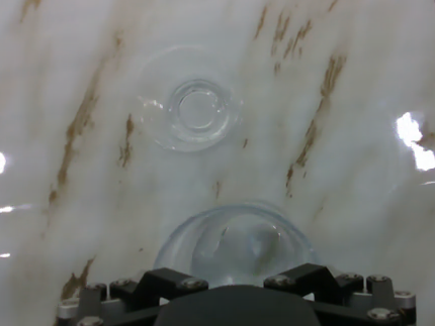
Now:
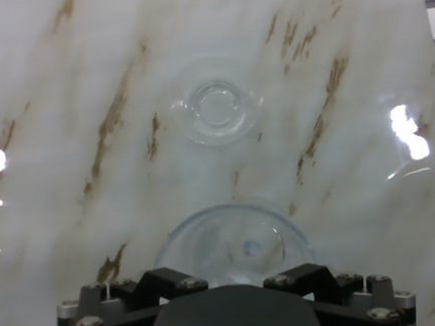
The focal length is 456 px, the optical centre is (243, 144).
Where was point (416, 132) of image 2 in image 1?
[419, 142]
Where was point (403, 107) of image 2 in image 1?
[407, 113]
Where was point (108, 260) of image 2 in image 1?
[74, 277]
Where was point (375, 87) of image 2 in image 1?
[376, 90]
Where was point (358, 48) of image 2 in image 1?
[357, 46]
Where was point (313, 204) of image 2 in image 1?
[303, 219]
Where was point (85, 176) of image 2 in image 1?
[50, 182]
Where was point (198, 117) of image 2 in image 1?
[177, 120]
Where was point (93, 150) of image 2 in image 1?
[60, 155]
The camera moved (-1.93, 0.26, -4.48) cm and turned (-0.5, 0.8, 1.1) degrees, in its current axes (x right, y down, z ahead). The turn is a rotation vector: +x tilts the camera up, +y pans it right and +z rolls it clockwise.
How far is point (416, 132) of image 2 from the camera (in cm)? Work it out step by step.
Match in image 1: (419, 142)
Lens distortion: small
Without the rotation = (419, 142) rotated by (0.5, -0.8, -1.1) degrees = (412, 135)
Parallax in x = 412 - 416 = -4 px, too small to triangulate
Depth by eye ≈ 43.7 cm
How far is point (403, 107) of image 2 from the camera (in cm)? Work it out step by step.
Match in image 1: (407, 113)
Lens distortion: small
Without the rotation = (407, 113) rotated by (0.5, -0.8, -1.1) degrees = (399, 106)
Parallax in x = 399 - 403 = -4 px, too small to triangulate
Depth by eye ≈ 43.7 cm
